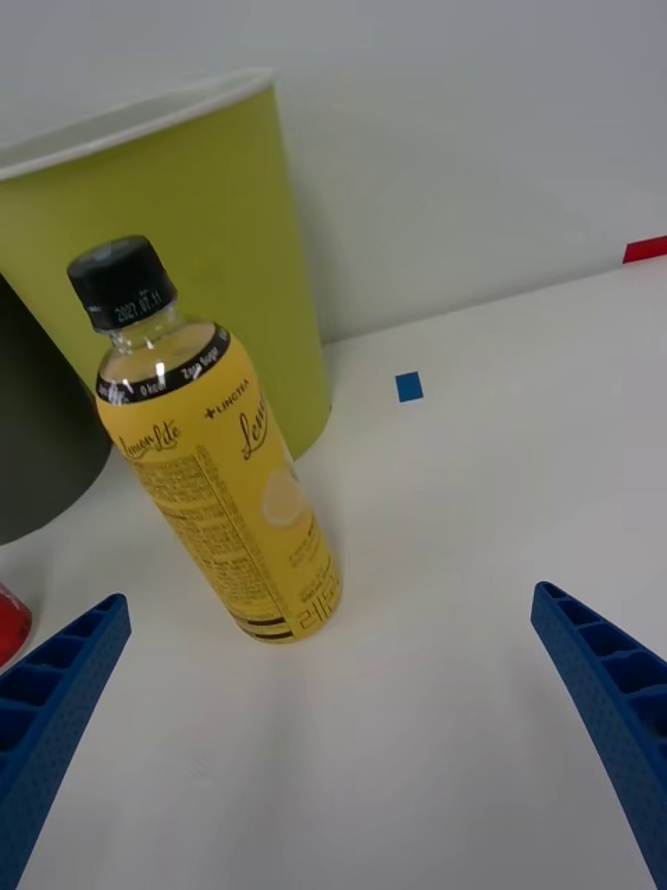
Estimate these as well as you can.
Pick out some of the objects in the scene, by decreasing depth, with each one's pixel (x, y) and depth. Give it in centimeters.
blue square sticker: [409, 385]; 43.8 cm
dark gray container: [54, 444]; 41.0 cm
yellow lemon drink bottle: [182, 401]; 19.1 cm

